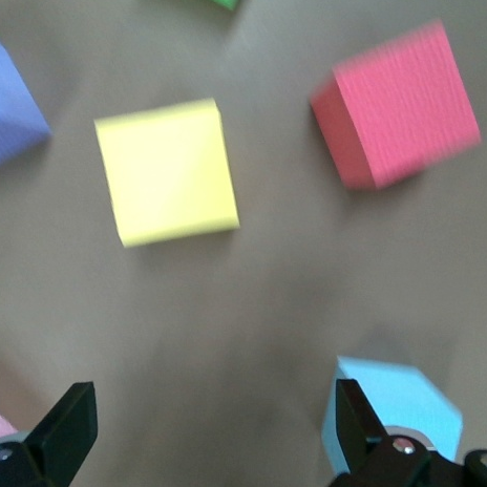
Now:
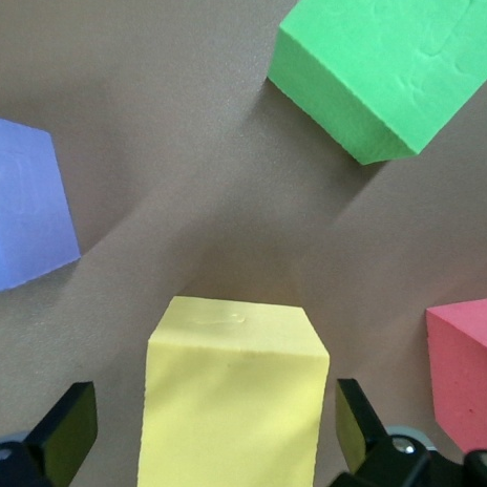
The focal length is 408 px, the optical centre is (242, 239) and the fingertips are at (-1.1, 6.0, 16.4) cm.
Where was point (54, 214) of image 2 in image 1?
[22, 96]
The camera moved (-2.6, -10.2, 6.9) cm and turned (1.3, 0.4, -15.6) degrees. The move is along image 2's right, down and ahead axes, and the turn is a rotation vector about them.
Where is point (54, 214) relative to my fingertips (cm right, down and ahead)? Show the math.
Match in image 1: (22, 96)
Lens distortion: small
Corrected for the turn = (22, 96) rotated by (-1.3, -0.4, 15.6) degrees = (66, 52)
Shift in y = 52 - 214 = -162 px
Pixels from centre = 52 - 239 = -187 px
Depth = (focal length * move down - pixels from centre * move ahead) / shift = (408 * (-10.2) - (-187) * 6.9) / (-162) = (-4161.6 - (-1290.3)) / (-162) = -2871.3 / (-162) = 17.7 cm
Right of the camera = (x - centre x) * depth / focal length = (54 - 242) * 17.7 / 408 = -8.2 cm
Down from the camera = (y - centre y) * depth / focal length = (214 - 239) * 17.7 / 408 = -1.1 cm
Offset = (right, down, depth) - fingertips = (-8.2, -1.1, 17.7) - (-1.1, 6.0, 16.4) = (-7.1, -7.1, 1.3) cm
Between the fingers? no
